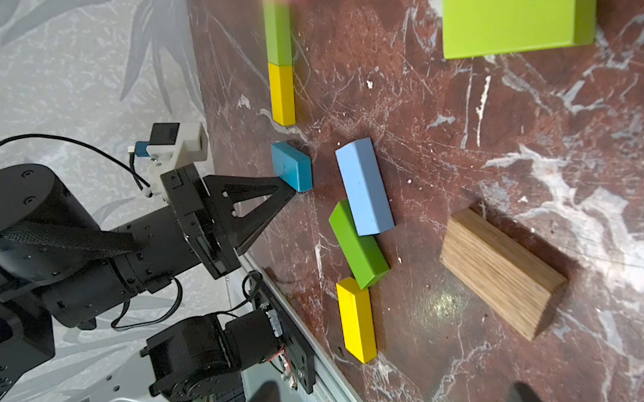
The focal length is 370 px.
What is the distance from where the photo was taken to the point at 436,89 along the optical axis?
191 mm

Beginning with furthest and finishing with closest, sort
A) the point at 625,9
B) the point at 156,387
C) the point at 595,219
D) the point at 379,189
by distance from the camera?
the point at 156,387
the point at 379,189
the point at 595,219
the point at 625,9

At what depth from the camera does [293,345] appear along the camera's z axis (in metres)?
0.502

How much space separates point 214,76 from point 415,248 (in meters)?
0.435

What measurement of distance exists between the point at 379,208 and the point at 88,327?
25.9 cm

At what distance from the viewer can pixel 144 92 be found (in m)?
0.683

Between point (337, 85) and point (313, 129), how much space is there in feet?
0.195

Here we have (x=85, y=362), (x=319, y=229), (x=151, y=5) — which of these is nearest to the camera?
(x=319, y=229)

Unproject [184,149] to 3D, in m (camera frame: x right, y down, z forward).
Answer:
(-0.129, -0.048, 0.396)

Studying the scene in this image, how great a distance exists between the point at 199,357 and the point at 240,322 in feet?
0.218

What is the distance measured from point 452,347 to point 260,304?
38.8 centimetres

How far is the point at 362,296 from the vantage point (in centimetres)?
30.9

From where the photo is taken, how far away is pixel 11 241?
27.5 centimetres

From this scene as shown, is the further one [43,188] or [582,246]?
[43,188]

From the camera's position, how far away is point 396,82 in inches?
8.60

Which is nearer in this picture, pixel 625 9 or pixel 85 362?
pixel 625 9

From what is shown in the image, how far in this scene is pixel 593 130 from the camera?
0.407 ft

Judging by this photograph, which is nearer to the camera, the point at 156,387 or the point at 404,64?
the point at 404,64

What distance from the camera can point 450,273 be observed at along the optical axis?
0.713 ft

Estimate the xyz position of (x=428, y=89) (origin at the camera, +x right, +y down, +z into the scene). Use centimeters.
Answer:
(5.9, -5.7, 19.6)

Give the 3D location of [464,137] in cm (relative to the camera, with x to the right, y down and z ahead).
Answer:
(7.4, -3.0, 18.2)

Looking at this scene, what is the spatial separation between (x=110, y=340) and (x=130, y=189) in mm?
280

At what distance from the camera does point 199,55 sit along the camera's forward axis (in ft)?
2.003
